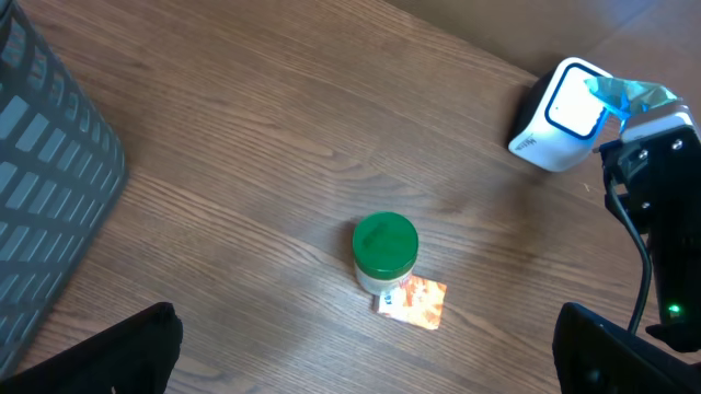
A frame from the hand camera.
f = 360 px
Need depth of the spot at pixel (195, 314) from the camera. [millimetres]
approximately 389 millimetres
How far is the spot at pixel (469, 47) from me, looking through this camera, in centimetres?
approximately 53.6 centimetres
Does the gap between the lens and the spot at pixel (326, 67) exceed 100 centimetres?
nope
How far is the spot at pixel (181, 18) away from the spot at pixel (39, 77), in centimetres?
approximately 29.9 centimetres
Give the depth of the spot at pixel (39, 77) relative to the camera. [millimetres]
approximately 219 millimetres
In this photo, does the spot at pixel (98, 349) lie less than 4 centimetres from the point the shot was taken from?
nope
